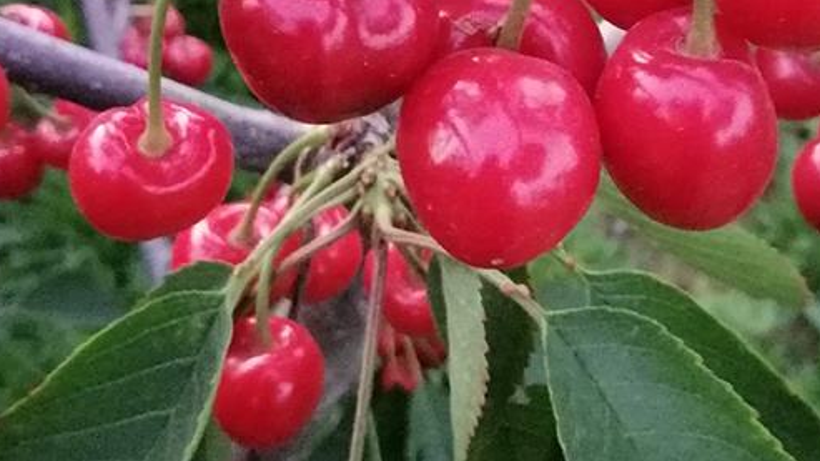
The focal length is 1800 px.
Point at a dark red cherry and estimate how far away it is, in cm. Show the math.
Pixel: (328, 24)
Opposite edges: (220, 12), (434, 35)
Size in the image = sqrt((434 - 220)^2 + (35 - 12)^2) = 215 px
Actual size: about 2.2 cm
Depth = focal length * actual size / size in the image = 1800 * 2.2 / 215 = 18.4 cm
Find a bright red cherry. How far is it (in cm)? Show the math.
Pixel: (498, 155)
Opposite edges: (479, 49), (516, 263)
Size in the image = sqrt((516 - 479)^2 + (263 - 49)^2) = 217 px
Actual size: about 2.3 cm
Depth = focal length * actual size / size in the image = 1800 * 2.3 / 217 = 19.1 cm
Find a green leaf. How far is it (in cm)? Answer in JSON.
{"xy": [729, 366], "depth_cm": 25.2}
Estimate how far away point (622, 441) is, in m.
0.22
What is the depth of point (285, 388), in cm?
26.7
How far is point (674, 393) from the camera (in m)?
0.22
